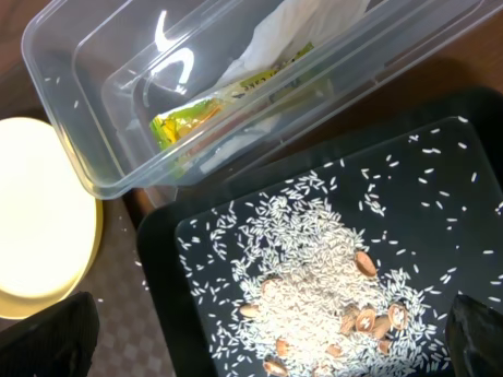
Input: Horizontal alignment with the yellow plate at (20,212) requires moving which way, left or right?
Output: left
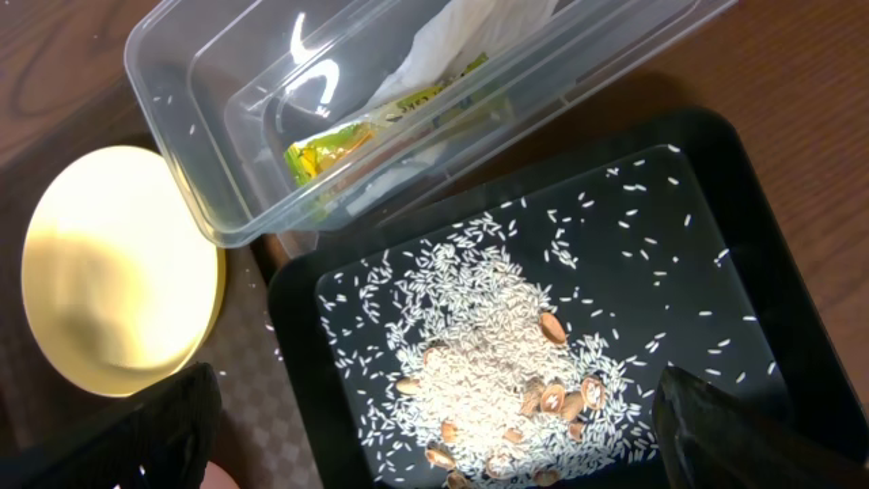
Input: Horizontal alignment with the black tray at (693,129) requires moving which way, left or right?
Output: right
